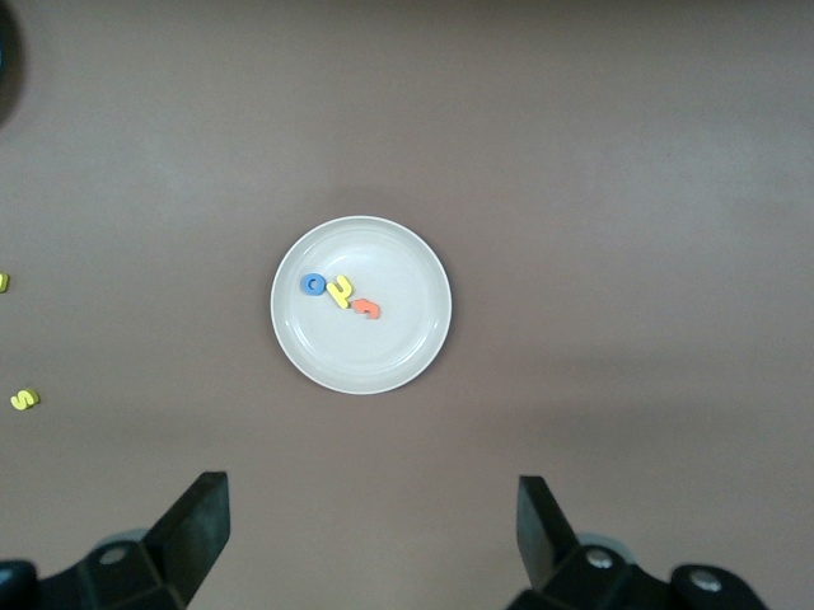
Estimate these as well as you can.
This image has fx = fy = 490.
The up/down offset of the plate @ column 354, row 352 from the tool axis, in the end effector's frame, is 4 cm down.
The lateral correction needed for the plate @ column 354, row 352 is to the left.
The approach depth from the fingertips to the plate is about 40 cm.
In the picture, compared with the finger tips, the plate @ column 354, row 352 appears higher.
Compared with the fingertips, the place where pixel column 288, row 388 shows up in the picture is higher.
